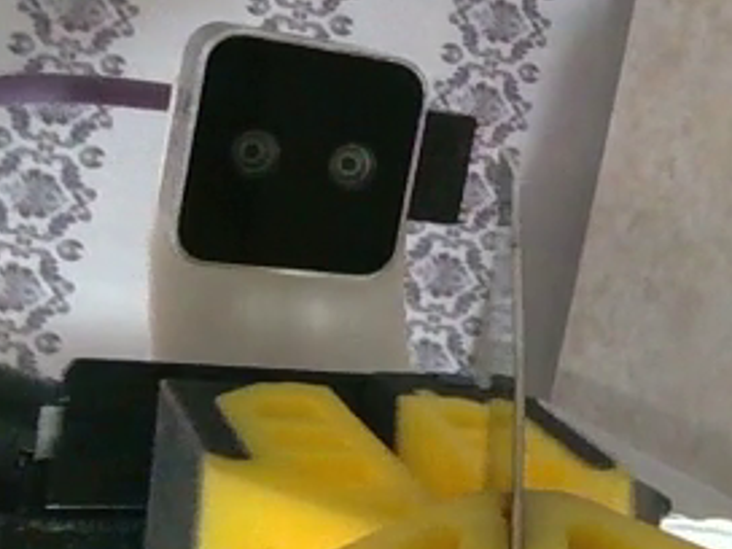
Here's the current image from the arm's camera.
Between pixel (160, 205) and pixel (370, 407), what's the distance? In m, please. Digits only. 0.052
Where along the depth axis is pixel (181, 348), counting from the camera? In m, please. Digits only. 0.202
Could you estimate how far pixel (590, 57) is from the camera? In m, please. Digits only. 0.726
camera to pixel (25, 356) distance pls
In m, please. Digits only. 0.702
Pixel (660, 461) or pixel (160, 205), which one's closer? pixel (160, 205)
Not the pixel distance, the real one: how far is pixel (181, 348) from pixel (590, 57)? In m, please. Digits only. 0.581
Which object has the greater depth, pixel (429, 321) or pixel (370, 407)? pixel (429, 321)
